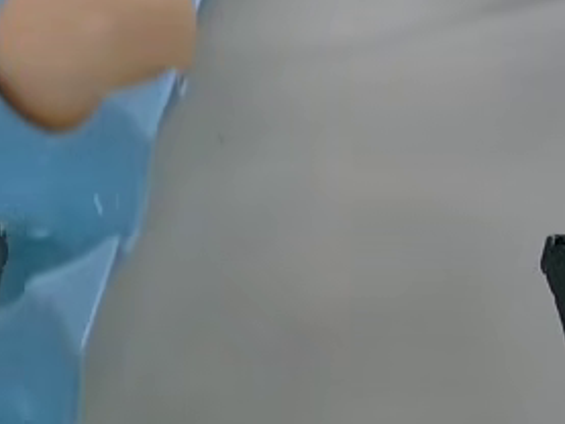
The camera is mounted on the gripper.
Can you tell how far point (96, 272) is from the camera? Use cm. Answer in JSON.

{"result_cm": 16}

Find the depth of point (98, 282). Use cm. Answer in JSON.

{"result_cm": 16}

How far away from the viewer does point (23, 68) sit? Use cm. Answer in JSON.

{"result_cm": 18}

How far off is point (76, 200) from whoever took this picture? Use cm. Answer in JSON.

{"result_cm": 18}

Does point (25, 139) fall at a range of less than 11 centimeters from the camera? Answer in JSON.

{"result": false}

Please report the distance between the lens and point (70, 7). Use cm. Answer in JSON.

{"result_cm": 18}

